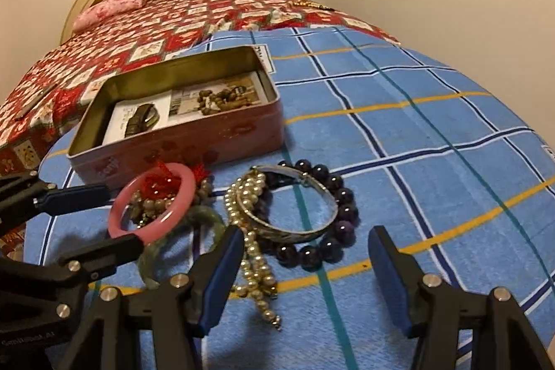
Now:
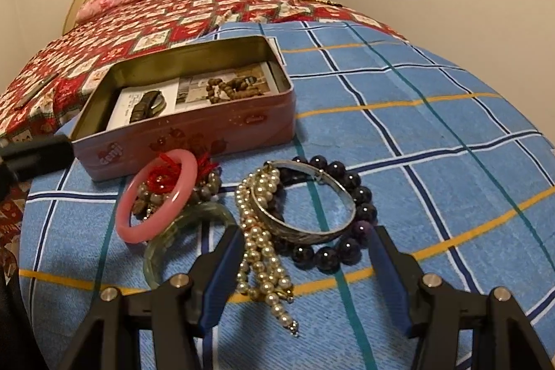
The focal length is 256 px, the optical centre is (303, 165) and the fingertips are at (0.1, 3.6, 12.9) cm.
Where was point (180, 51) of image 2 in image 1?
[172, 64]
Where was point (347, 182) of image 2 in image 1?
[331, 184]
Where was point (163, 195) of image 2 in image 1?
[155, 201]
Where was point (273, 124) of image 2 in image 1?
[262, 133]
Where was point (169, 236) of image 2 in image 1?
[162, 238]
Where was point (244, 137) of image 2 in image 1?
[234, 147]
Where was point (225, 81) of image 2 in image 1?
[215, 92]
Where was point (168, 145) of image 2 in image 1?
[162, 157]
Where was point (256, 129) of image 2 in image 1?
[245, 139]
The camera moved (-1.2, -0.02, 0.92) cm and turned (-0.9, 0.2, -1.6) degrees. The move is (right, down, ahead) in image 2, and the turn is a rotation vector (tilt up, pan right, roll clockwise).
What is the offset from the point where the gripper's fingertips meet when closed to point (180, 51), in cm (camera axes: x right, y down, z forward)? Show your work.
Same point in image 1: (172, 64)
Lens distortion: too large to triangulate
Depth: about 25.8 cm
Right of the camera: about -14.6 cm
Down from the camera: about -13.6 cm
From the fingertips = (right, down, depth) - fingertips = (-14.6, -13.6, 25.8) - (0.1, 3.6, 12.9) = (-14.7, -17.2, 12.9) cm
Between the fingers? no
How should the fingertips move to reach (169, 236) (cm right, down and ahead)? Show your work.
Same point in image 1: (162, 238)
Lens distortion: too large to triangulate
Depth: about 14.1 cm
Right of the camera: about -8.4 cm
Down from the camera: about 4.5 cm
From the fingertips = (right, down, depth) - fingertips = (-8.4, 4.5, 14.1) - (0.1, 3.6, 12.9) = (-8.5, 0.9, 1.2) cm
Between the fingers? no
